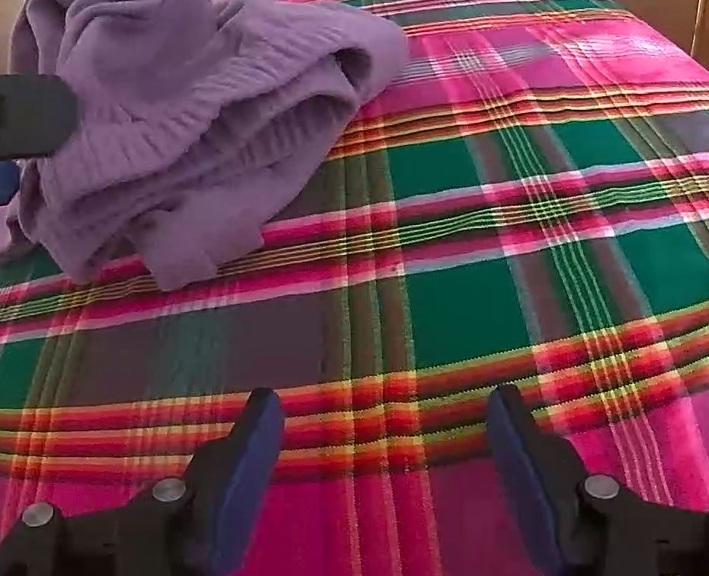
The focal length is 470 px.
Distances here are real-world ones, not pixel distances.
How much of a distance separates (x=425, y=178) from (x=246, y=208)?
76mm

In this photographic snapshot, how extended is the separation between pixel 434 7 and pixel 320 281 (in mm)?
294

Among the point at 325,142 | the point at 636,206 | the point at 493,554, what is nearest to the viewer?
the point at 493,554

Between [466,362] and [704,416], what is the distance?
78 mm

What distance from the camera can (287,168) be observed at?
0.196 metres

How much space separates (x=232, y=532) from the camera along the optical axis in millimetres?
74

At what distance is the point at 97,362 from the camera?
169mm

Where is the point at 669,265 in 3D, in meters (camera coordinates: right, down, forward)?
(0.114, -0.008, 0.142)

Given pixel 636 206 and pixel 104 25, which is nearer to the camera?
pixel 104 25

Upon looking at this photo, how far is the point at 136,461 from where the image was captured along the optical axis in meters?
0.139

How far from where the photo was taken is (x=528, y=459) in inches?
3.18

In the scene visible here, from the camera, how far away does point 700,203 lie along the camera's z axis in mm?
156

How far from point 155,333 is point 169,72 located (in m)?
0.101

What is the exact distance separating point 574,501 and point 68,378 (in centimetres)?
18.5

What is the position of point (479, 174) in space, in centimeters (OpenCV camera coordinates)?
(5.3, -4.8, 19.0)

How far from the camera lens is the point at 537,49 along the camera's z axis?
0.255 m

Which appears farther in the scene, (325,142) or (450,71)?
(450,71)

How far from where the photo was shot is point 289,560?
0.366ft

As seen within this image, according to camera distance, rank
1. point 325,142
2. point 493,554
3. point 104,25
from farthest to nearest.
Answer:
point 325,142 > point 104,25 > point 493,554

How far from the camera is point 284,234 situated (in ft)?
0.627

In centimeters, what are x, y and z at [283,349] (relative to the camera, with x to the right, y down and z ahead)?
(-2.4, 2.1, 15.6)

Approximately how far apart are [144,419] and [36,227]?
0.085m

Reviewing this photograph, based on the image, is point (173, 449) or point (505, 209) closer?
point (173, 449)
